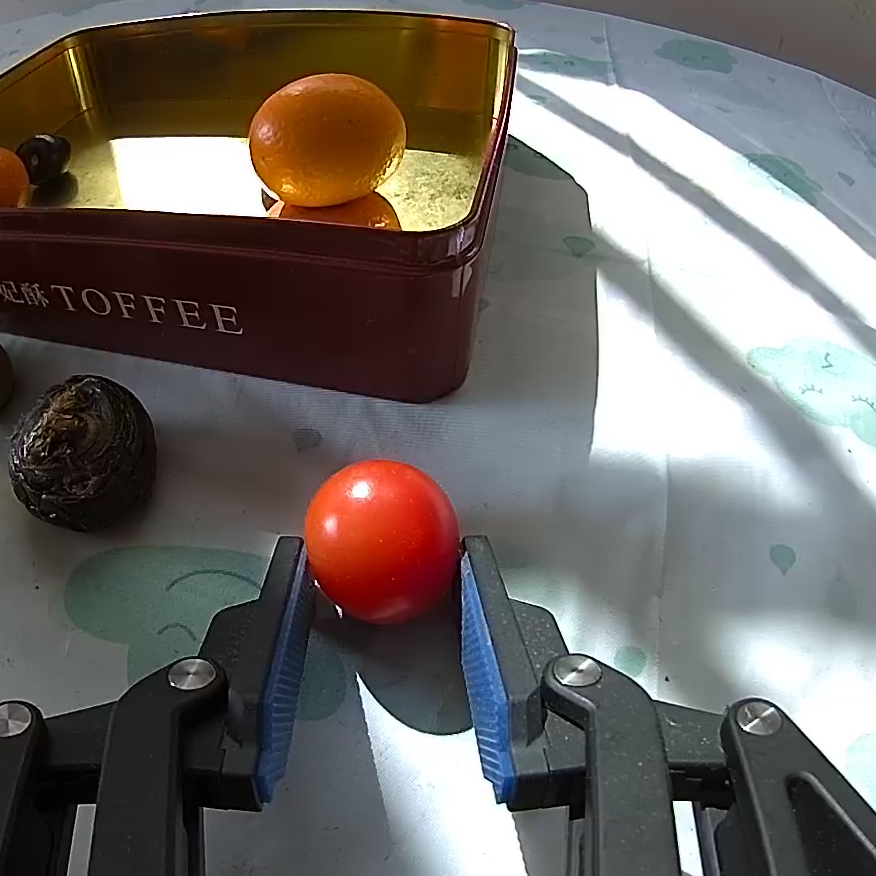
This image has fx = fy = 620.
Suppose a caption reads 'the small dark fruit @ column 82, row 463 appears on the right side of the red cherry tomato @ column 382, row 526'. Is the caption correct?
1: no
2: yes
1: no

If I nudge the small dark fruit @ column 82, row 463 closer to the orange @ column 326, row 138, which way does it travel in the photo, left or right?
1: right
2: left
1: right

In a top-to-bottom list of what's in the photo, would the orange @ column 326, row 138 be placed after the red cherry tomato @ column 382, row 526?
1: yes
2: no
2: no

